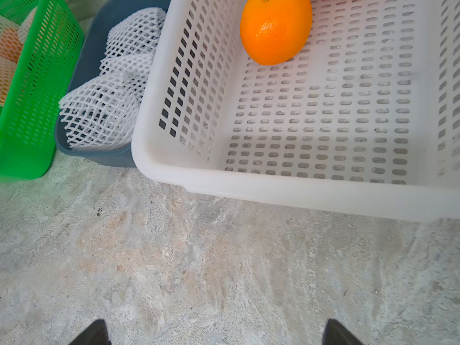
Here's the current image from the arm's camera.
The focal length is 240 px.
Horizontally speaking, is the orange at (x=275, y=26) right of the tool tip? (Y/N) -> Y
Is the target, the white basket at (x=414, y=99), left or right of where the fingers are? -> right
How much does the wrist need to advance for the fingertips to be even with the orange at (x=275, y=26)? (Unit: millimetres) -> 227
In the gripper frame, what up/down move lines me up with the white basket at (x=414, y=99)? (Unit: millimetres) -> up by 62
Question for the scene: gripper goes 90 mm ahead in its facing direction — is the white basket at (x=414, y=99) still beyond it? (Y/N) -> Y
